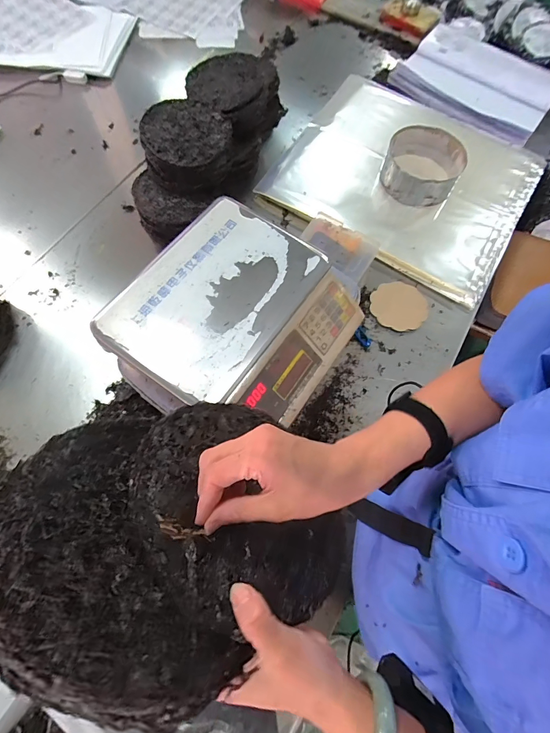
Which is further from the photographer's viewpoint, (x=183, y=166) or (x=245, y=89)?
(x=245, y=89)

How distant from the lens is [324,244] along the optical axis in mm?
841

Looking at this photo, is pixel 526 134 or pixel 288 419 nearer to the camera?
pixel 288 419

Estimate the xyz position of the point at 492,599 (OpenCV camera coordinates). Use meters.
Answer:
(0.138, 0.147, 0.225)

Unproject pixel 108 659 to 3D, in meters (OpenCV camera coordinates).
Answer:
(-0.093, 0.165, 0.205)

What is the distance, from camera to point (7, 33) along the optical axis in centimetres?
115.5

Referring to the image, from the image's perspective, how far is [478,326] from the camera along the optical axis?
1.101 m

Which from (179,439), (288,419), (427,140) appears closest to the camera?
(179,439)

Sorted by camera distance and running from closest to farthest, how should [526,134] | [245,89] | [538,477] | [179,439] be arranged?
[538,477] → [179,439] → [245,89] → [526,134]

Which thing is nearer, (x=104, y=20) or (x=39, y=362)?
(x=39, y=362)

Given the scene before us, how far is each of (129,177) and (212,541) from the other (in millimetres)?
1065

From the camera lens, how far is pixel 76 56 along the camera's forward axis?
43.57 inches

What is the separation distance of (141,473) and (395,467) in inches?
8.14

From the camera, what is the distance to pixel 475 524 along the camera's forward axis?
22.9 cm

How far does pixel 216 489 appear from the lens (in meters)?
0.268

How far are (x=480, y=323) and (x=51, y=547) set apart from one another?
46.94 inches

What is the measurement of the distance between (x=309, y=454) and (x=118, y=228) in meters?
0.922

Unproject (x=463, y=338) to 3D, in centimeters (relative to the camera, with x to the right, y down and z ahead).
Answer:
(45.6, -6.8, 85.0)

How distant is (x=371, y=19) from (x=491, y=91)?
540mm

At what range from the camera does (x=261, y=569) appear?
28.2cm

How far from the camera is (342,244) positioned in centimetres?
85.2

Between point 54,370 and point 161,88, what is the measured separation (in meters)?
2.292

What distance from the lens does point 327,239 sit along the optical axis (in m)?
0.847
